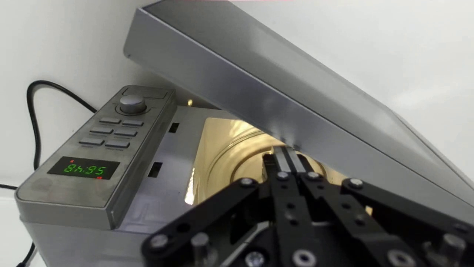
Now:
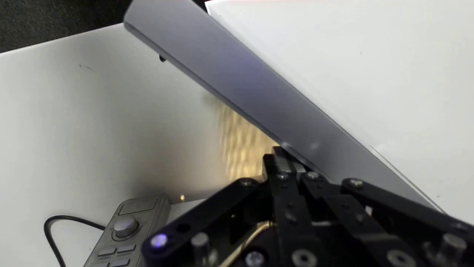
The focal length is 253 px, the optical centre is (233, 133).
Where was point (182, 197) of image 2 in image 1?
[189, 102]
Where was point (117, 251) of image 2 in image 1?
[121, 123]
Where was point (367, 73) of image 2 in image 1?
[428, 26]
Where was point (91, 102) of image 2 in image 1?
out of view
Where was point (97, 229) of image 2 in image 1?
[88, 110]
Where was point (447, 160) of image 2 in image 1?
[451, 143]
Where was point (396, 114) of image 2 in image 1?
[431, 81]
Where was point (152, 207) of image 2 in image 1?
[161, 98]
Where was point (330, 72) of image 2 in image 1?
[393, 12]
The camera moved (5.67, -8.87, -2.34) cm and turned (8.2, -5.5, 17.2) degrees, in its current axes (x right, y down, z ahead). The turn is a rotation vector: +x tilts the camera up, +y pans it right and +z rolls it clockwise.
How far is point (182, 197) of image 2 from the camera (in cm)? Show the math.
Same point in image 1: (189, 102)
Lens distortion: small
Corrected for the turn = (189, 102) rotated by (-8.2, 5.5, -17.2) degrees = (212, 149)
Shift in y = 149 - 197 = -48 px
Pixels from centre = 149 - 133 = 16 px
Depth = (focal length · move down - pixels from centre · move ahead) / shift = (253 · (-8.87) - 16 · (-2.34)) / (-48) = (-2244.11 - (-37.44)) / (-48) = -2206.67 / (-48) = 46.0 cm
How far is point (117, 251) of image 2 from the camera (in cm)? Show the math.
Same point in image 1: (121, 123)
Lens distortion: small
Corrected for the turn = (121, 123) rotated by (-8.2, 5.5, -17.2) degrees = (155, 188)
Shift in y = 188 - 251 = -63 px
Pixels from centre = 188 - 133 = 55 px
Depth = (focal length · move down - pixels from centre · move ahead) / shift = (253 · (-8.87) - 55 · (-2.34)) / (-63) = (-2244.11 - (-128.7)) / (-63) = -2115.41 / (-63) = 33.6 cm
